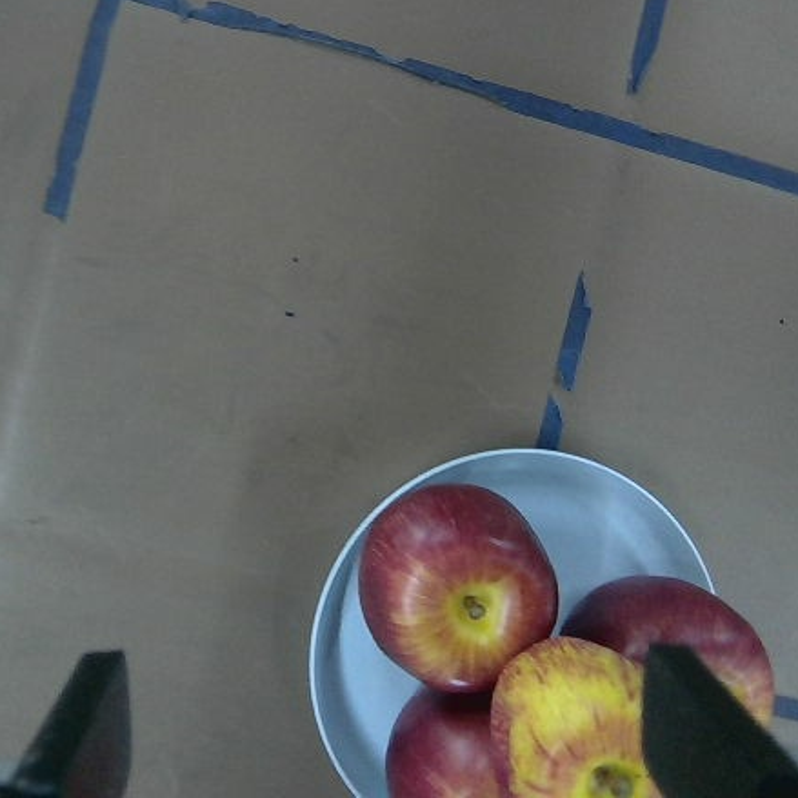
Measure the gap from the fingertips to the apple near x=457, y=580.
1. 3.9 centimeters
2. 7.6 centimeters
3. 29.7 centimeters
4. 15.0 centimeters

4.

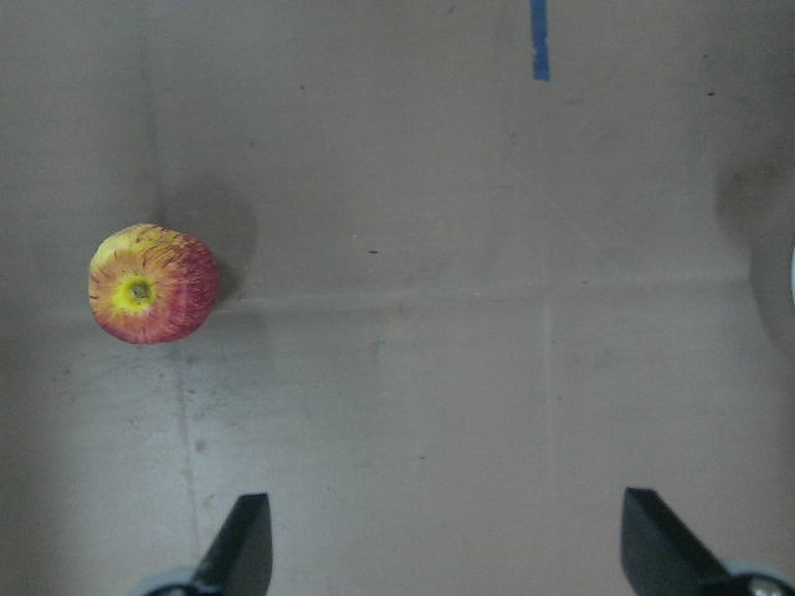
Measure the gap from the fingertips to the apple near x=153, y=276.
1. 22.2 centimeters
2. 89.6 centimeters
3. 44.6 centimeters

1.

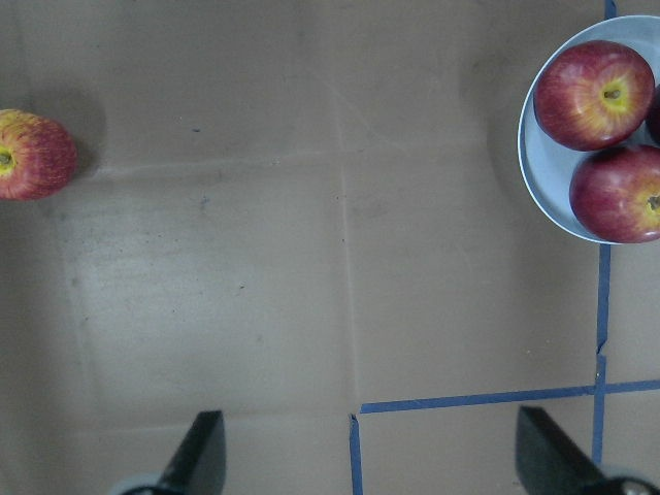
Measure the gap from the fingertips to the apple near x=594, y=92.
1. 47.0 centimeters
2. 75.2 centimeters
3. 29.4 centimeters
4. 120.1 centimeters

3.

